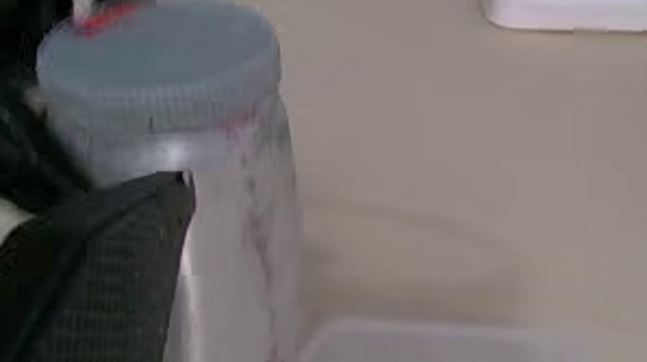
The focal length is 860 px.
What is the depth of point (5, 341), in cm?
6.4
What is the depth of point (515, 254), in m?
0.413
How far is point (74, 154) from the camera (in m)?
0.193
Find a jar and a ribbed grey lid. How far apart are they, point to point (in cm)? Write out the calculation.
Jar: at (153, 83), depth ≈ 19.1 cm
Ribbed grey lid: at (94, 61), depth ≈ 19.7 cm
Gap in the image plane ≈ 1.7 cm
Depth gap = 19.7 − 19.1 = 0.6 cm
Distance = √(gap in the image plane² + depth gap²) = √(1.7² + 0.6²) = 1.8 cm
